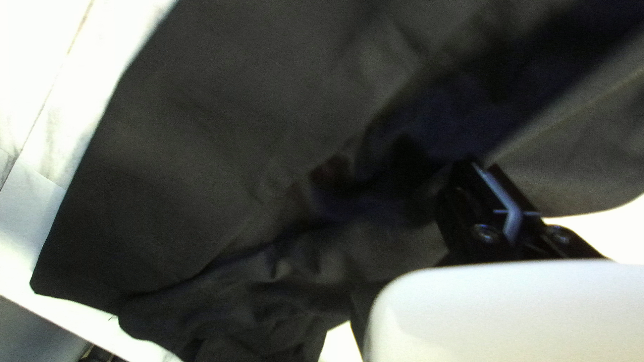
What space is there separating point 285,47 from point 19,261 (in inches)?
11.13

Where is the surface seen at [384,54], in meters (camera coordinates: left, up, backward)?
(-0.030, 0.067, -0.182)

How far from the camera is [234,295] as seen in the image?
0.892 ft

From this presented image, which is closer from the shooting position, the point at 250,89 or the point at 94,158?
the point at 250,89

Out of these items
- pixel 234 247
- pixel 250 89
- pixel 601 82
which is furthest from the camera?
pixel 234 247

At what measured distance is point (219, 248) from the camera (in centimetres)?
25.5

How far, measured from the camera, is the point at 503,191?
0.435 ft

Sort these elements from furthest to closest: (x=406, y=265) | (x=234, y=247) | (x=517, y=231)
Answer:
(x=234, y=247) → (x=406, y=265) → (x=517, y=231)

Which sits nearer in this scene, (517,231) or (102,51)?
(517,231)

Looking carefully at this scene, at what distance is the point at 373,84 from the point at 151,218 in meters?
0.17

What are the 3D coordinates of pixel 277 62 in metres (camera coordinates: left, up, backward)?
(0.024, 0.066, -0.189)

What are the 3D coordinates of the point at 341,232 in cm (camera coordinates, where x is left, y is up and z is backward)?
(-1.0, -2.5, -22.4)

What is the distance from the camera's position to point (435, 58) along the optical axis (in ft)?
0.61

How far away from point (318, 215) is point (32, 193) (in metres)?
0.20

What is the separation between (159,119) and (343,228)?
0.410ft

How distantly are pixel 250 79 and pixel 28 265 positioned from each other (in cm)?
25.6

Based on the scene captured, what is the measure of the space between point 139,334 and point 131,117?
0.18 metres

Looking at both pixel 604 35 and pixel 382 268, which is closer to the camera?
pixel 604 35

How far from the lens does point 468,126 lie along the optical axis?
0.618 ft

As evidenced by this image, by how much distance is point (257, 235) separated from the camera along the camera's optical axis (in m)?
0.25

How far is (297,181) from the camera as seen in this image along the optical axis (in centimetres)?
22.4

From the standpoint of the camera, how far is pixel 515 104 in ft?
0.59

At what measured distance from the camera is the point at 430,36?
0.579ft
